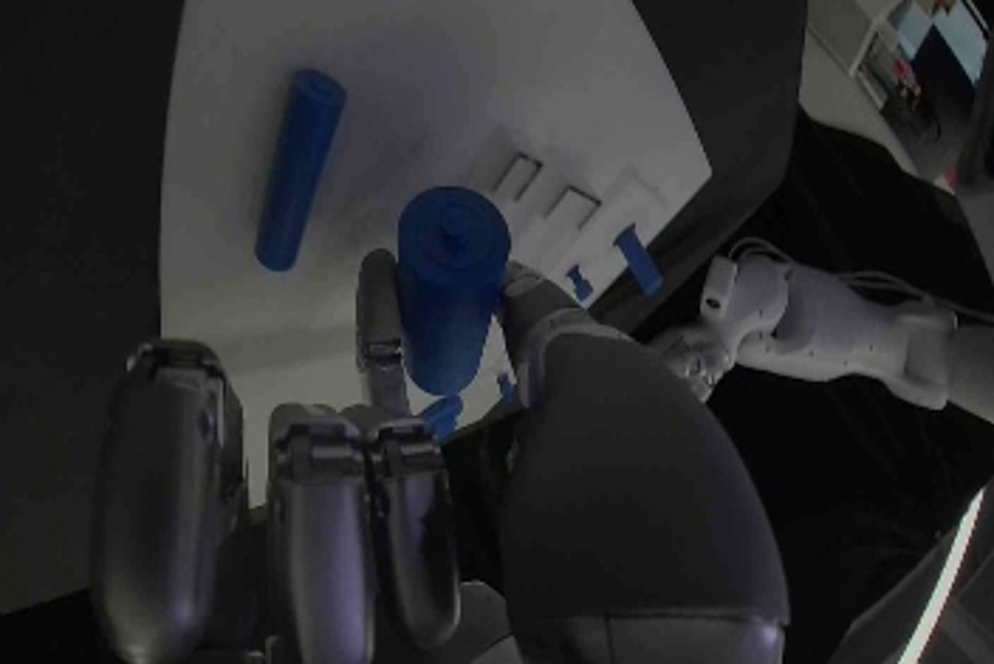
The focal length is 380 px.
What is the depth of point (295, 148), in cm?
8.7
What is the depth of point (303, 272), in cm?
14.1
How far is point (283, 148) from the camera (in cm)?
8.8
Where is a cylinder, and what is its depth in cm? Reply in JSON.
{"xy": [314, 105], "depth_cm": 8.1}
